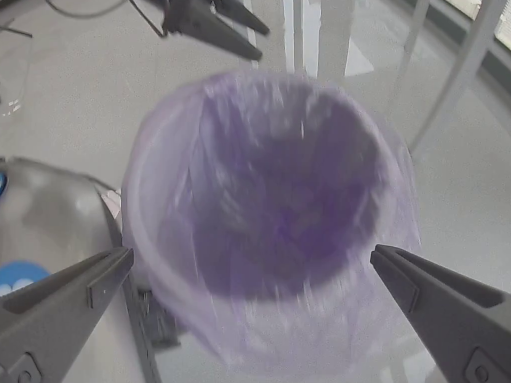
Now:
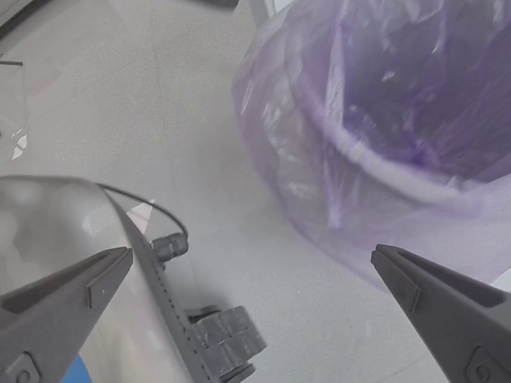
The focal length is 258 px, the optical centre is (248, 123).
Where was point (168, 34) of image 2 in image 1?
[170, 45]
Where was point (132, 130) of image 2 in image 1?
[122, 128]
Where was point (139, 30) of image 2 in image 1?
[146, 33]
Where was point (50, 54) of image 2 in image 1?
[59, 34]
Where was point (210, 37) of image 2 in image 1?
[207, 58]
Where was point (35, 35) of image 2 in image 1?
[48, 9]
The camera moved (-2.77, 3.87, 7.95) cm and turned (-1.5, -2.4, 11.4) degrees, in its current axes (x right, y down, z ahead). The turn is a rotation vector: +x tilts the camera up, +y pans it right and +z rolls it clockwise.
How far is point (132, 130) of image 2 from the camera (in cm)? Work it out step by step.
Same point in image 1: (122, 128)
Lens distortion: too large to triangulate
Depth ≈ 51.1 cm
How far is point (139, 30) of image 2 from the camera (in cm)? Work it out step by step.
Same point in image 1: (146, 33)
Lens distortion: too large to triangulate
Depth ≈ 78.5 cm
